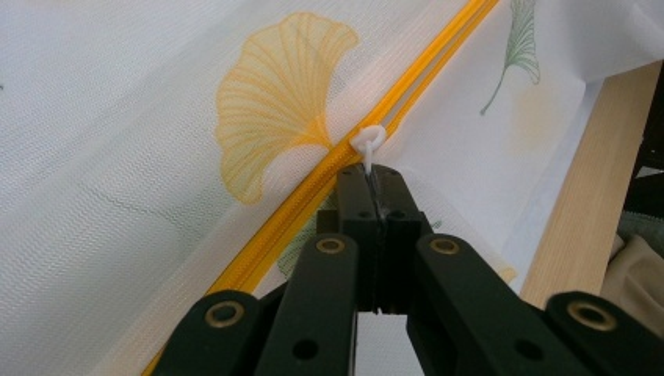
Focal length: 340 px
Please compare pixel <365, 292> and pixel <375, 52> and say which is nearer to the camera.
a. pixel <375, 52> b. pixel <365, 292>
b. pixel <365, 292>
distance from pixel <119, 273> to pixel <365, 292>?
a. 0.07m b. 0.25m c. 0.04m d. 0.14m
a. 0.07m
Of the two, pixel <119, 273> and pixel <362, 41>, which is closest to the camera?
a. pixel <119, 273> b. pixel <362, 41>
a. pixel <119, 273>
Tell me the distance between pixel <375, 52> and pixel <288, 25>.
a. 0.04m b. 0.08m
a. 0.04m
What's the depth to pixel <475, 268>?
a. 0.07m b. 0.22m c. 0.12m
a. 0.07m
